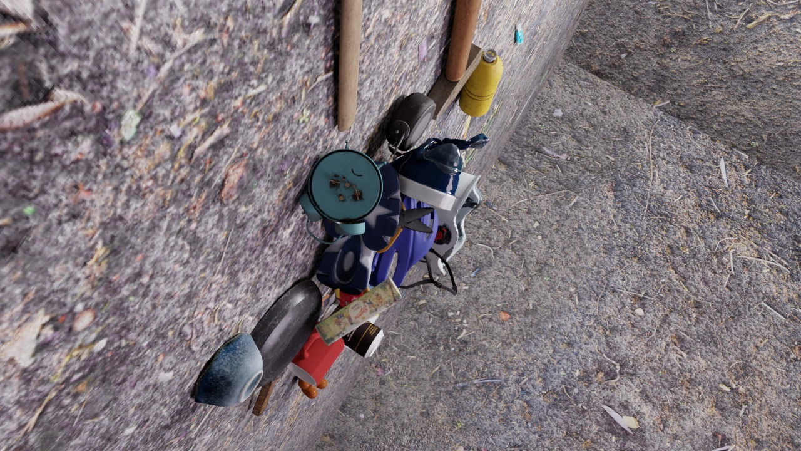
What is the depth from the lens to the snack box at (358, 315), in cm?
98.7
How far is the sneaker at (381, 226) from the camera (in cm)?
90.5
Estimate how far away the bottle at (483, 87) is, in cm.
118.9
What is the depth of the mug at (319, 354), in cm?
113.0
